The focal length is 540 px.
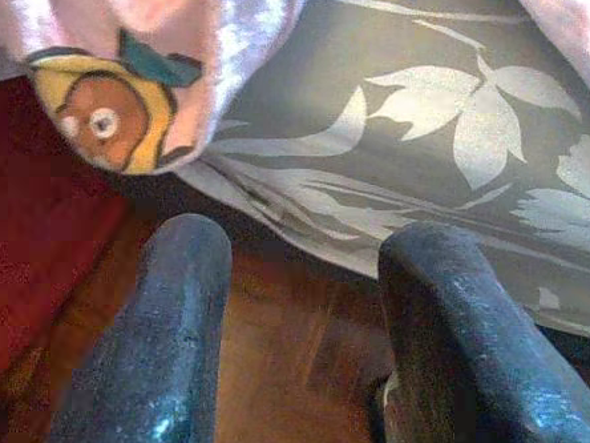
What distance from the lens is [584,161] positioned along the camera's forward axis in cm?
23.5

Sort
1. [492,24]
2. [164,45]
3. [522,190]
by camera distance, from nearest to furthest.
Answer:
1. [164,45]
2. [492,24]
3. [522,190]

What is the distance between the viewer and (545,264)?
1.028 ft

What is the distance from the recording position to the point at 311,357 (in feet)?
1.989

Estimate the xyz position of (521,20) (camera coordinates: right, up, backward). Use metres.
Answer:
(0.091, 0.081, -0.220)

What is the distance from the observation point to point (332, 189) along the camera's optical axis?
1.018ft

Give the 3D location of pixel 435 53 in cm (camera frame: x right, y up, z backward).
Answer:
(5.9, 7.1, -23.0)

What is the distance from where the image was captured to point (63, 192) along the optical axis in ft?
1.727

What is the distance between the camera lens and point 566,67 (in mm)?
224

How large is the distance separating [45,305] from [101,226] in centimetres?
10.2

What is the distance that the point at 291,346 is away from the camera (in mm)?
608

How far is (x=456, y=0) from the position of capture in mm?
222

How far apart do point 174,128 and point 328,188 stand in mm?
119

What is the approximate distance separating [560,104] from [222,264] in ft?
0.635

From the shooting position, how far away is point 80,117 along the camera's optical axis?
0.230 meters

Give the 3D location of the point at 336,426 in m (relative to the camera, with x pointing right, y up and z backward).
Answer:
(0.045, -0.226, -0.593)

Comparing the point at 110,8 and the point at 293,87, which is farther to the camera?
the point at 293,87

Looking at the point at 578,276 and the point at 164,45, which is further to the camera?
the point at 578,276

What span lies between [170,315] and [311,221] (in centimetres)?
30.0

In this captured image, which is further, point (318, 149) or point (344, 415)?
point (344, 415)

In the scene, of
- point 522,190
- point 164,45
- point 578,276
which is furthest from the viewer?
point 578,276

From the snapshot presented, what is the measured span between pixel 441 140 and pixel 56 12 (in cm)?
17.4

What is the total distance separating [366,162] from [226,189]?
5.50 inches
